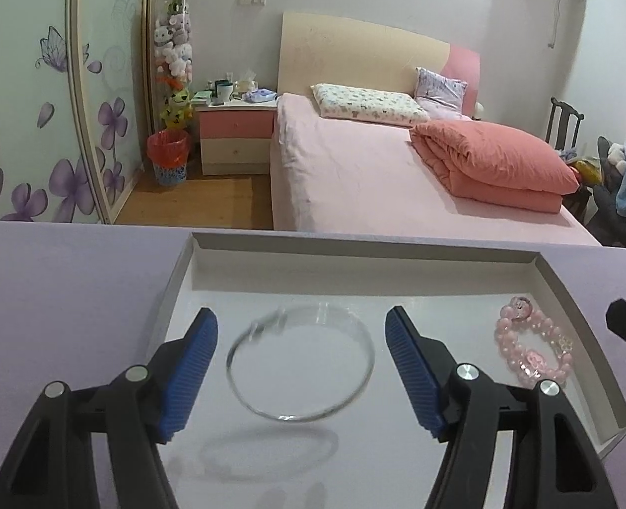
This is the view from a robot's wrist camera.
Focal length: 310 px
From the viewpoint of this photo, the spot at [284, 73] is 167.1 centimetres away.
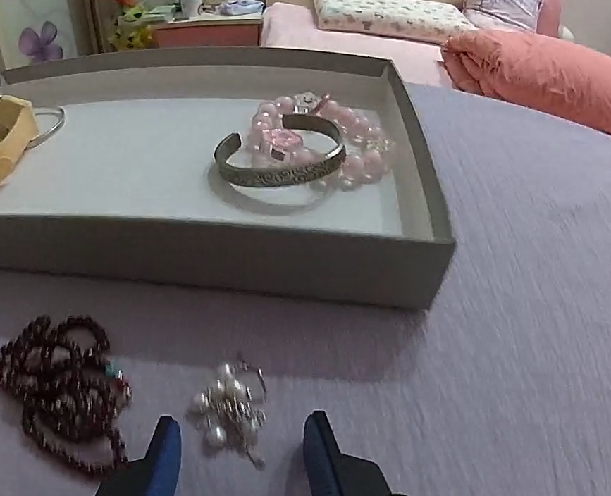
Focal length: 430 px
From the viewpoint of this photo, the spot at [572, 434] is 12.7 centimetres away.
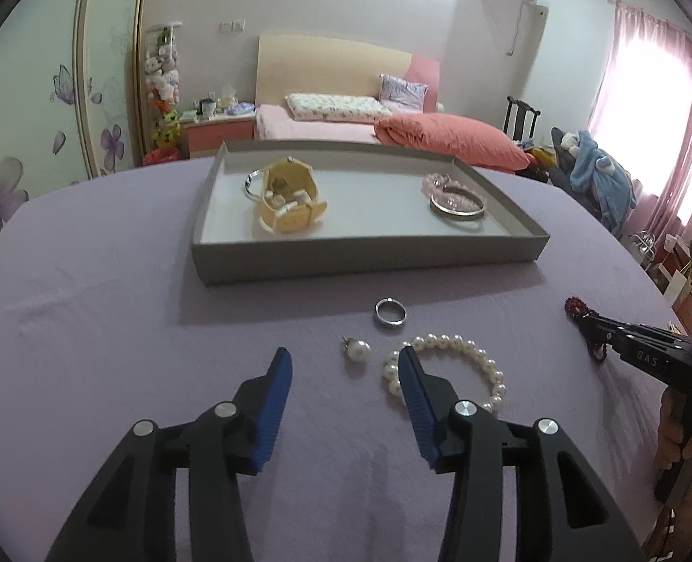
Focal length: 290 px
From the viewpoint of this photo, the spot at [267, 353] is 15.5 centimetres away.
